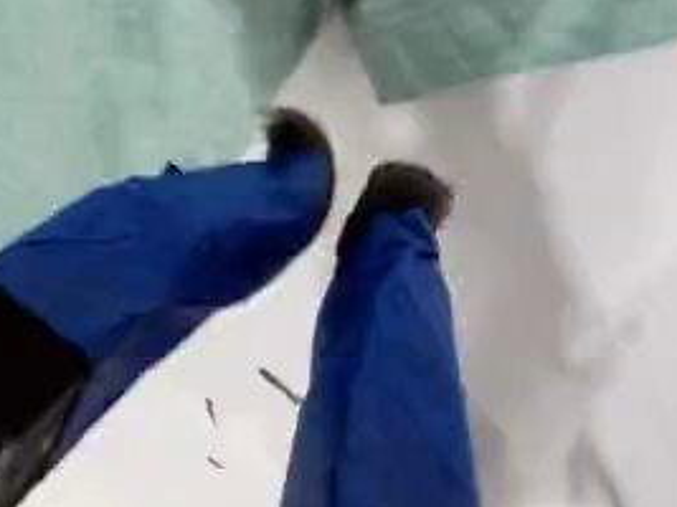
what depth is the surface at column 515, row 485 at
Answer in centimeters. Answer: Looks like 31.8 cm.
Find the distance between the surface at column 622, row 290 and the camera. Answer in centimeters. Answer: I'd estimate 28.3 cm.
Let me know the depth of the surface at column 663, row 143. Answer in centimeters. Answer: 26.4 cm from the camera.
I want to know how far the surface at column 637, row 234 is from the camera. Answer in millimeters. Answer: The surface at column 637, row 234 sits about 276 mm away.
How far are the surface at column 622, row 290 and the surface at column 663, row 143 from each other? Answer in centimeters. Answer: approx 3.7 cm
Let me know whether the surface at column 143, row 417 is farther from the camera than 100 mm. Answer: yes
